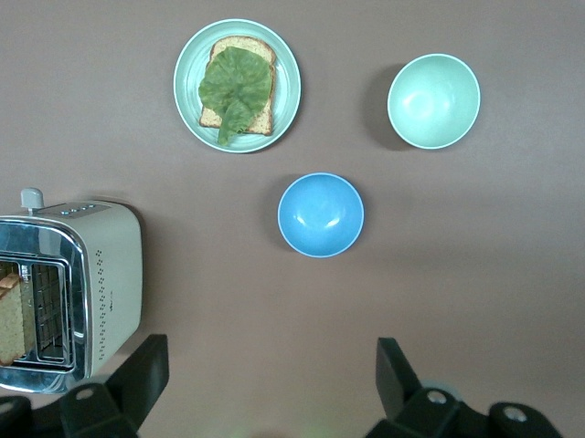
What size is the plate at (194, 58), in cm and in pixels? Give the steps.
Physical size: about 20.0 cm
Edge pixels: (237, 19), (237, 152)
Size in the image = 152 - 19 = 133 px
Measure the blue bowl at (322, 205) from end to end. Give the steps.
Physical size: about 13.4 cm
Edge pixels: (278, 215), (363, 215)
Size in the image = 363 - 278 = 85 px
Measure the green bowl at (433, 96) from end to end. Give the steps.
Physical size: about 13.4 cm
Edge pixels: (402, 69), (465, 132)
Size in the image = sqrt((465 - 402)^2 + (132 - 69)^2) = 89 px
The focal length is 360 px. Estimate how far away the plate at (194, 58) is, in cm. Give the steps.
Distance = focal length * physical size / size in the image = 360 * 20.0 / 133 = 54.1 cm
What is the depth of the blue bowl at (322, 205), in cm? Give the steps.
Distance = focal length * physical size / size in the image = 360 * 13.4 / 85 = 56.8 cm
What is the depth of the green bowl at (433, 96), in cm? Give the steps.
Distance = focal length * physical size / size in the image = 360 * 13.4 / 89 = 54.2 cm
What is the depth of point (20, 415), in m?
0.095
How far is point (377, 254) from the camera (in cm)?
62.3
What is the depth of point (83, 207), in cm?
53.5
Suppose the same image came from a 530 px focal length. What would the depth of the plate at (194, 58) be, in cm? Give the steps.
Distance = focal length * physical size / size in the image = 530 * 20.0 / 133 = 79.7 cm
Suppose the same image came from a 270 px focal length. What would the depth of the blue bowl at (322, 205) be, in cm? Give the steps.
Distance = focal length * physical size / size in the image = 270 * 13.4 / 85 = 42.6 cm
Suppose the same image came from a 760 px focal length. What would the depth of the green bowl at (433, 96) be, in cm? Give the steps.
Distance = focal length * physical size / size in the image = 760 * 13.4 / 89 = 114.4 cm
